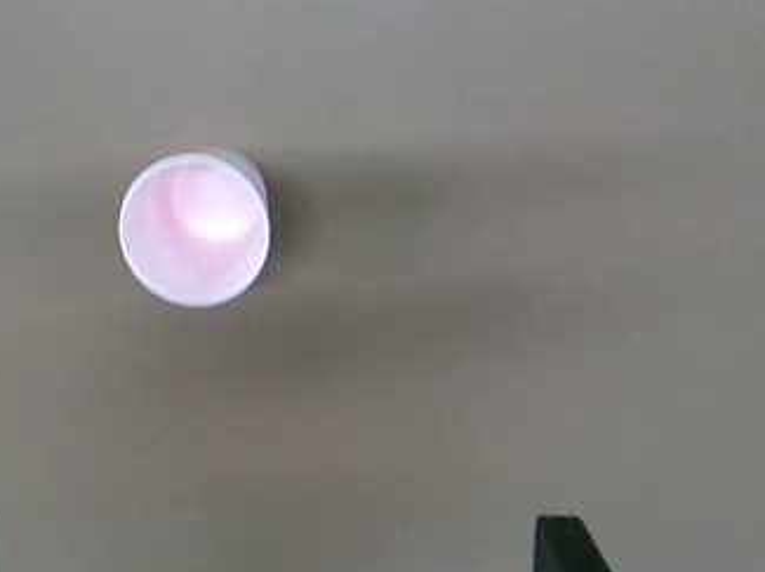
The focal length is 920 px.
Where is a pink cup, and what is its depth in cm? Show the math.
Pixel: (191, 227)
Edges: (120, 240), (269, 219)
Apparent size = √((269 − 120)² + (240 − 219)²) = 150 px
Actual size ≈ 8.6 cm
Depth = focal length × actual size / apparent size = 920 × 8.6 / 150 = 52.7 cm
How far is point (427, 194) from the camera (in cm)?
53.0
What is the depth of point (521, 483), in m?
0.570
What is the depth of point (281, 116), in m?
0.522
